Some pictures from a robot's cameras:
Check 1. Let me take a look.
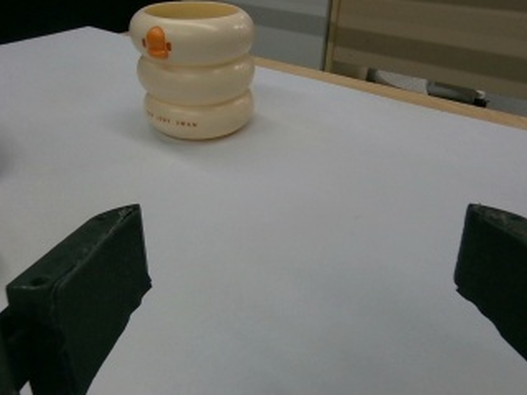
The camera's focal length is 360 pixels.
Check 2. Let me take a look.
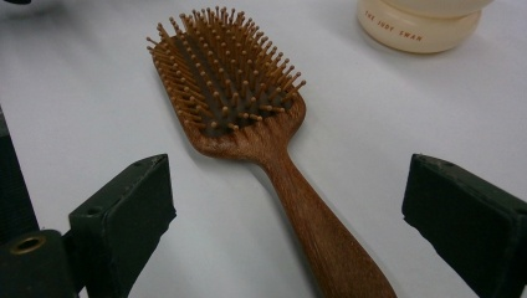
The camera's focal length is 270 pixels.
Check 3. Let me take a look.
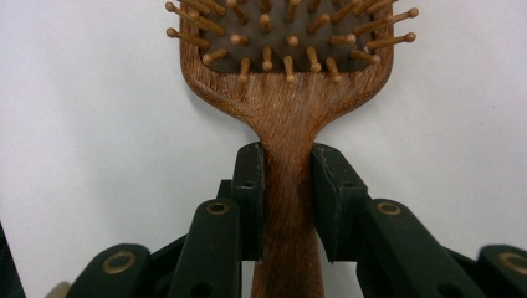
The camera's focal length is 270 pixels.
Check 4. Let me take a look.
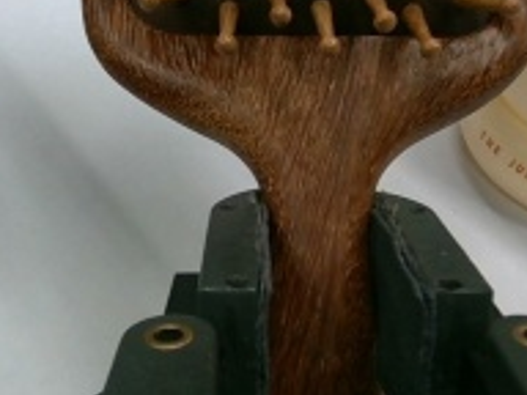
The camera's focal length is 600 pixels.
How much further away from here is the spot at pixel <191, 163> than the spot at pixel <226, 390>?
Roughly 0.166 m.
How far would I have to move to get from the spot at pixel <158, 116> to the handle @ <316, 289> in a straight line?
Roughly 0.182 m in a straight line.
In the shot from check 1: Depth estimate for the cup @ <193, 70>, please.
0.282 m.
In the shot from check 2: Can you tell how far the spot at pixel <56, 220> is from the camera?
Looks like 0.150 m.
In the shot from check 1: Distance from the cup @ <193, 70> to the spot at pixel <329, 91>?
approx 0.198 m
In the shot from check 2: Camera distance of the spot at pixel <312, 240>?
Its depth is about 0.130 m.
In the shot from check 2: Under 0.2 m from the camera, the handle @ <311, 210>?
yep
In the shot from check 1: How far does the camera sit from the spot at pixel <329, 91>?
The depth is 0.425 m.
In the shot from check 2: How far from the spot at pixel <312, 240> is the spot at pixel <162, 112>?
About 0.138 m.
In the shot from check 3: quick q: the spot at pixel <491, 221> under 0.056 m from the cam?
nope
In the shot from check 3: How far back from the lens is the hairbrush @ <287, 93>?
The camera is 0.089 m from the hairbrush @ <287, 93>.
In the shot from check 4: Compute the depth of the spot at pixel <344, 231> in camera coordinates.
Approximately 0.091 m.
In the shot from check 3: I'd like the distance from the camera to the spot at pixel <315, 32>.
Around 0.089 m.
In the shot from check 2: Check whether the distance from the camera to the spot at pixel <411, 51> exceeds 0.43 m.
nope
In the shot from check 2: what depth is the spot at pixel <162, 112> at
I'd estimate 0.197 m.
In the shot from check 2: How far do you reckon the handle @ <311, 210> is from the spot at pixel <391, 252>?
It comes to 0.050 m.
